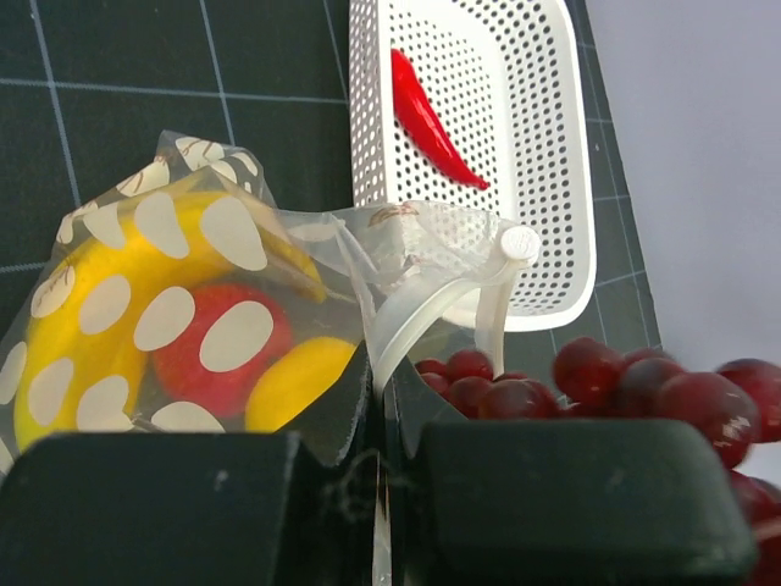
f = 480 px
1. In image coordinates where y increases downward, which object has the bigger y value: the round red fruit seen at (587, 369) or the red chili seen at (413, 109)?
The round red fruit
2. Rejecting the object shown higher in the frame, which of the round red fruit seen at (587, 369) or the red chili seen at (413, 109) would be chosen?
The round red fruit
3. Adding atmospheric haze in post, where far objects fade toward gray, which of the round red fruit seen at (587, 369) or the red chili seen at (413, 109) would keep more of its original color?
The round red fruit
4. Suppose a depth sensor's output is colored so far things are bright and near things are dark. Which of the red chili seen at (413, 109) or the round red fruit seen at (587, 369) shows up brighter?
The red chili
5. Stitching this image onto the left end of a panorama, would the round red fruit seen at (587, 369) sit nearer the stitch line than the far edge?
Yes
